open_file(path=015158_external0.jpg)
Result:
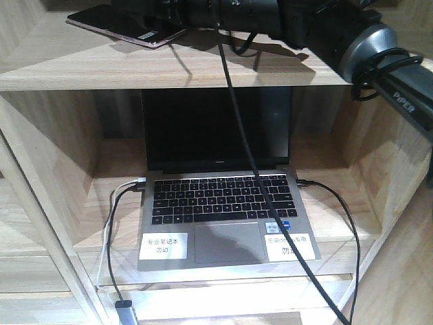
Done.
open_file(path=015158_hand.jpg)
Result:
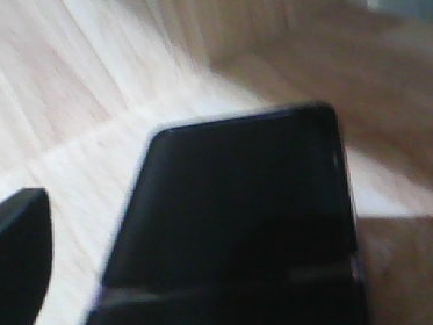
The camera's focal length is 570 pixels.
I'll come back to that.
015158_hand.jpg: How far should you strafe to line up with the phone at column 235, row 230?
0.006m left.
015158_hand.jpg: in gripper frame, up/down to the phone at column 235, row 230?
0.013m down.
